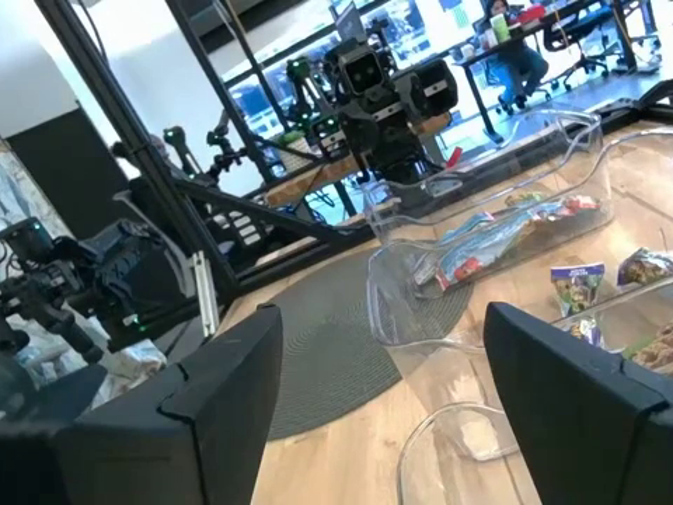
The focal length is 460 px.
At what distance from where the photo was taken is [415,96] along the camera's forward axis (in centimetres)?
55.9

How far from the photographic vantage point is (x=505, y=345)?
0.10 metres

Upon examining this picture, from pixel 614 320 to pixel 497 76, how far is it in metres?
4.63

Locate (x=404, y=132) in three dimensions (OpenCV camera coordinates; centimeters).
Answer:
(8.7, -15.2, 58.1)

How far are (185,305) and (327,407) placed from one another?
532mm

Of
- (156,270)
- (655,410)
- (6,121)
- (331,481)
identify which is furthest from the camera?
(6,121)

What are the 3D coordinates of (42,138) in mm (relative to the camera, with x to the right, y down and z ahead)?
(-2002, -779, 3168)

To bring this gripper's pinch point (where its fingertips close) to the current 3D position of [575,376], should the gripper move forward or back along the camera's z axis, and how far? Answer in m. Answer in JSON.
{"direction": "back", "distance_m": 0.038}

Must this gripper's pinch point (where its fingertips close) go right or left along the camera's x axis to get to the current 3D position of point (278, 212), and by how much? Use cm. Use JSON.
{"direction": "left", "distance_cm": 11.2}

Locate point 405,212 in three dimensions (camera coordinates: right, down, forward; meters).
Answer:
(0.112, -0.064, 0.737)

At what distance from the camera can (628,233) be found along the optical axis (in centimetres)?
43.0

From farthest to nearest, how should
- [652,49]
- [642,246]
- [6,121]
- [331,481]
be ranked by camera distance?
1. [652,49]
2. [6,121]
3. [642,246]
4. [331,481]

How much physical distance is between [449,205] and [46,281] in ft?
2.13

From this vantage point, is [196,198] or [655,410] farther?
[196,198]

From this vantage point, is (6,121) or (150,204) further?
(6,121)

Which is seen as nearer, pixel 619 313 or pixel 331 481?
pixel 619 313

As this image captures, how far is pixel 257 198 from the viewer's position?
2.03 meters

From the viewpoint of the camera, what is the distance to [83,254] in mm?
773

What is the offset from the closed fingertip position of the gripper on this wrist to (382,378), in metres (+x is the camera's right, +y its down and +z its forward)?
(0.027, 0.096, 0.308)

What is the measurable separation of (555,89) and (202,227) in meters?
4.40

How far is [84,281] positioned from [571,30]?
4.75 meters

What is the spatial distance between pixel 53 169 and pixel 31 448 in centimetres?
375.3

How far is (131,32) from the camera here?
366.1cm

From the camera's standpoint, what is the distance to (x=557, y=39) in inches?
164.94

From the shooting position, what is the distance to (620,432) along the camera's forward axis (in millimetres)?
62

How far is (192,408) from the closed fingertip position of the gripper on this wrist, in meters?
0.06

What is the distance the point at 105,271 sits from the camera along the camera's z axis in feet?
2.63
